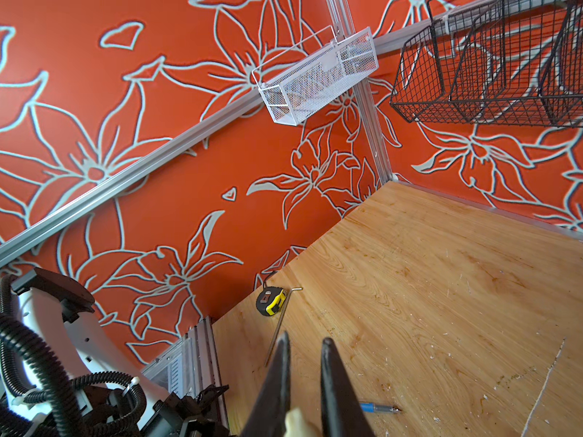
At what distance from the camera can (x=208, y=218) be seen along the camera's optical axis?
670 mm

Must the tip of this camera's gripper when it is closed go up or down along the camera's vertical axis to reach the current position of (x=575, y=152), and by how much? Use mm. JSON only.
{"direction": "up", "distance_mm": 153}

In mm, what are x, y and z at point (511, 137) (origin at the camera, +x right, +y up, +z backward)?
(439, 151, -458)

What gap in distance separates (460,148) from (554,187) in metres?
0.189

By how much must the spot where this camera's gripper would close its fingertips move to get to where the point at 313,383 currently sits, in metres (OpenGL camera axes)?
(0.037, -0.243, -0.374)

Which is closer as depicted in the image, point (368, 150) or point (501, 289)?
point (501, 289)

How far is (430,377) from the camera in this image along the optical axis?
1.265 ft

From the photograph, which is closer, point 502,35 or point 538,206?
point 502,35

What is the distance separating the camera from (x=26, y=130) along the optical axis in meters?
0.486

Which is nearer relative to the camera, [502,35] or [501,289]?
[502,35]

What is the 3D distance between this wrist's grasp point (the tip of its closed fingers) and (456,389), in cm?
40.7

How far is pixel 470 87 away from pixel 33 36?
0.811 meters

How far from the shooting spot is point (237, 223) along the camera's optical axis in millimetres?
707

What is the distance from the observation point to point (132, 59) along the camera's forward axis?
51.1cm

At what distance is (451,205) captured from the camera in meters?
0.616

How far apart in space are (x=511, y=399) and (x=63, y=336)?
0.617 meters

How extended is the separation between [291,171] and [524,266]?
0.566 meters

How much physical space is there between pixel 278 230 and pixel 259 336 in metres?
0.284

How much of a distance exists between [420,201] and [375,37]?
421 millimetres

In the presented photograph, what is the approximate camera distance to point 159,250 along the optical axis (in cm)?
64.5

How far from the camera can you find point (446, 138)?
58.4cm

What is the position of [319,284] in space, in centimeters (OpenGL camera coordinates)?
(7.4, -16.0, -63.9)

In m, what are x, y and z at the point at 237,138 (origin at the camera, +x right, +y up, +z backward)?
(-0.139, 0.195, -0.636)

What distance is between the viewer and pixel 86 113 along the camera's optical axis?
0.511 m

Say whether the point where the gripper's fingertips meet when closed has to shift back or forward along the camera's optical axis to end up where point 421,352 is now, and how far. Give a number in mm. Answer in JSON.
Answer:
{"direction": "forward", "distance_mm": 320}

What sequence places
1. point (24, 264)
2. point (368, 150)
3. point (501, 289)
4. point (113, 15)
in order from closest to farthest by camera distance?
point (501, 289) < point (113, 15) < point (24, 264) < point (368, 150)

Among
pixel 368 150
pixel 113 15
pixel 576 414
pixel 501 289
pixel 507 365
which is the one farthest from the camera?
pixel 368 150
